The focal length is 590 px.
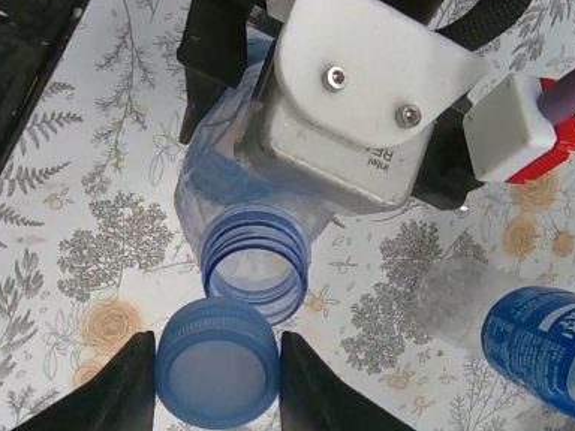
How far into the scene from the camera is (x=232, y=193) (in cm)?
22.9

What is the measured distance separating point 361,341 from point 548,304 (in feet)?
0.495

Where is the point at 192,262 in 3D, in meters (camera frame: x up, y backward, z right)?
(-0.032, -0.398, -0.065)

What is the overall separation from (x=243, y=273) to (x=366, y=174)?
0.155 feet

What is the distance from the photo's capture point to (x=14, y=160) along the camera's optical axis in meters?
0.358

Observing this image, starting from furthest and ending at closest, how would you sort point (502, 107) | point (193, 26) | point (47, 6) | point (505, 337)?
point (47, 6) → point (505, 337) → point (193, 26) → point (502, 107)

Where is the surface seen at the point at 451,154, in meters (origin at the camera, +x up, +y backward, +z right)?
(0.014, -0.151, 0.040)

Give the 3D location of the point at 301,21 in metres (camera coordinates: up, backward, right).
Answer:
(0.043, -0.135, 0.003)

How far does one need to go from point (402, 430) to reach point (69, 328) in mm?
339

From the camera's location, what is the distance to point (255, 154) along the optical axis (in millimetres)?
142

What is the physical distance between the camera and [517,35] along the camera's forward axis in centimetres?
44.4

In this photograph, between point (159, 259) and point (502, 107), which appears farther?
point (159, 259)

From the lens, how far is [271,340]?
14.4cm

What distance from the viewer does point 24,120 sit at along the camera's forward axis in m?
0.360

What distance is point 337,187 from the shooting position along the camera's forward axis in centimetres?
14.4

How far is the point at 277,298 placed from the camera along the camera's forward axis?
0.167m

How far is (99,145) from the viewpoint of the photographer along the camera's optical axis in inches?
14.66

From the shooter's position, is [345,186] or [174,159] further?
[174,159]

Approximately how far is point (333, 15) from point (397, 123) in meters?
0.028

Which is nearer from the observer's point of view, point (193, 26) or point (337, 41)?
point (337, 41)

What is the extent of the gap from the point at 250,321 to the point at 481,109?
0.072 meters

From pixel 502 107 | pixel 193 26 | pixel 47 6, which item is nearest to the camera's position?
pixel 502 107
